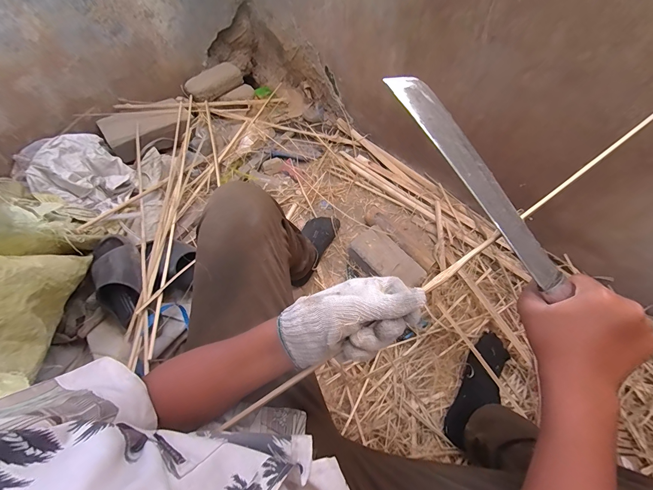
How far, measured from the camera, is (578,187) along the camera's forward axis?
0.651m

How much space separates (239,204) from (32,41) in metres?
0.863

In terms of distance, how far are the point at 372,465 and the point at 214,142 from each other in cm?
100.8

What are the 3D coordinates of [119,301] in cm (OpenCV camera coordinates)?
(-48.7, 13.4, 71.7)

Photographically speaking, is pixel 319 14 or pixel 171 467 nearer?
pixel 171 467

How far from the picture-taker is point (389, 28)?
0.761m

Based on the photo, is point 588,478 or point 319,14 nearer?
point 588,478

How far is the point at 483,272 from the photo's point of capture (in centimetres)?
80.8

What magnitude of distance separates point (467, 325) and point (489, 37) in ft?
2.027

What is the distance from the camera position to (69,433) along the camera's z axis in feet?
0.726

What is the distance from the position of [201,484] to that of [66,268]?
1.899ft

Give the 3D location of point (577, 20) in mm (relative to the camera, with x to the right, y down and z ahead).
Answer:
(407, -363, 493)

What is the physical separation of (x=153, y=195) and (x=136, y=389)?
27.60 inches

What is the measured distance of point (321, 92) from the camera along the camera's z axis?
111.6cm

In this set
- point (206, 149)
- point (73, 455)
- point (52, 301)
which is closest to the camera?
point (73, 455)

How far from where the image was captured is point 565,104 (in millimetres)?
572

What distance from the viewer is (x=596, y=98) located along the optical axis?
532 millimetres

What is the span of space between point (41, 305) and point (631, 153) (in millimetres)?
1075

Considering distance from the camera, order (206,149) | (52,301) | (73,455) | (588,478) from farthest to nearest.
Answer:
(206,149) > (52,301) > (588,478) > (73,455)

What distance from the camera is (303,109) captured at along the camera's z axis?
1195mm

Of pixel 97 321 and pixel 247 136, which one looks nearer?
pixel 97 321

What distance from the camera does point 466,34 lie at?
629mm

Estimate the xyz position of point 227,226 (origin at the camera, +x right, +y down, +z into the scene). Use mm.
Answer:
(-133, -25, 408)
